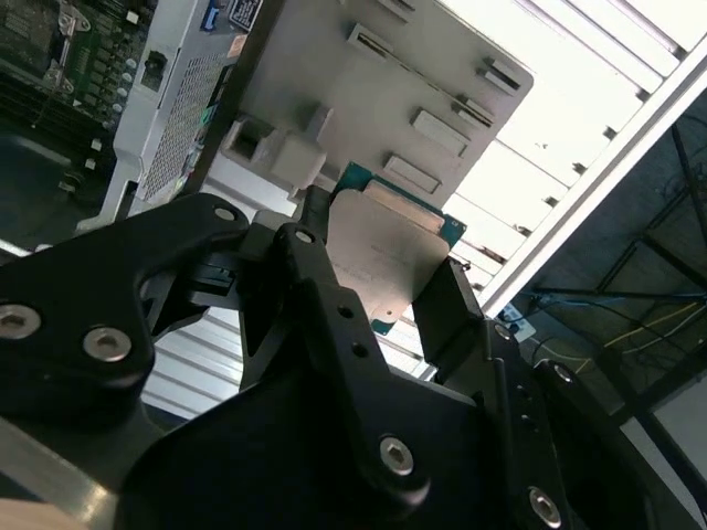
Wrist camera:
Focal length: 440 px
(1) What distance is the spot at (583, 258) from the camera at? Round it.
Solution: 135 centimeters.
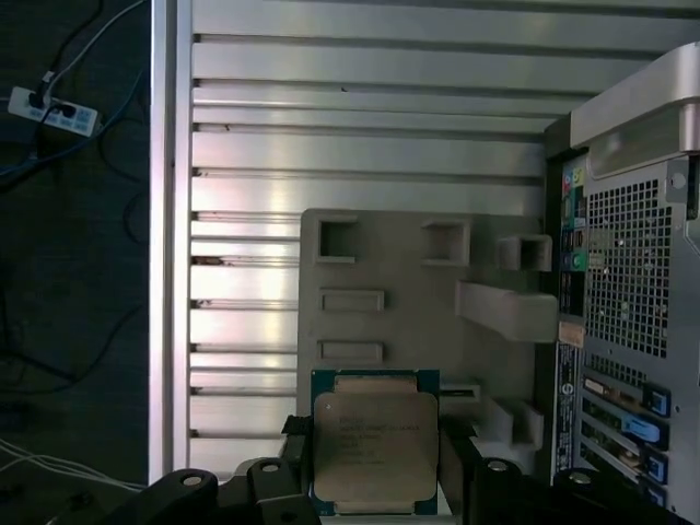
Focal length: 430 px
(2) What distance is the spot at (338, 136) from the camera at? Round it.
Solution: 39 centimeters.
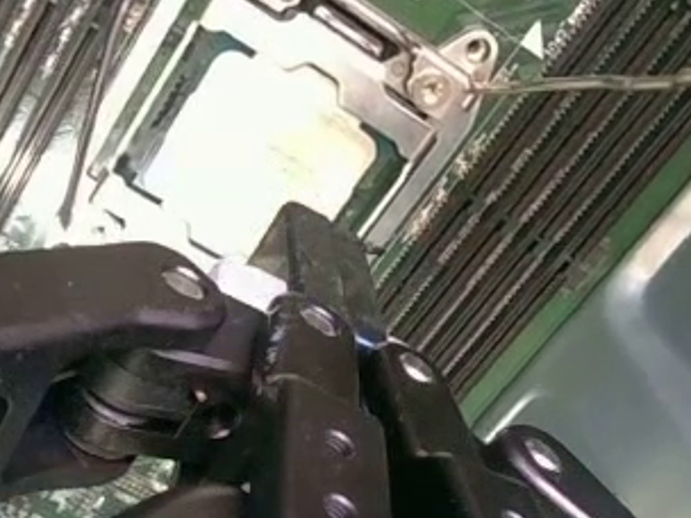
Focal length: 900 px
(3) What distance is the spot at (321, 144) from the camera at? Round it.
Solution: 21 centimeters.
